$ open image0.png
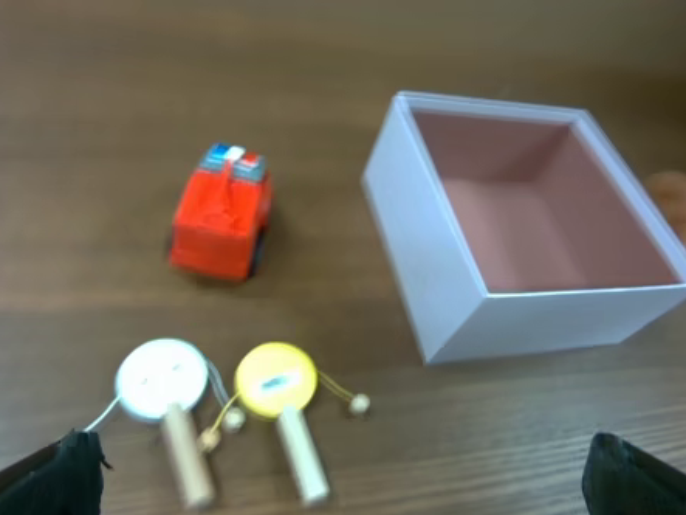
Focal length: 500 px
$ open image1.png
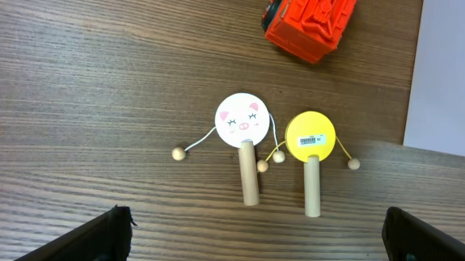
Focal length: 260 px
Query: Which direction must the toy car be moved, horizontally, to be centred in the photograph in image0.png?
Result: Right.
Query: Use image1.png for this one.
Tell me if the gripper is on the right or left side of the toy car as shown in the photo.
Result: Left.
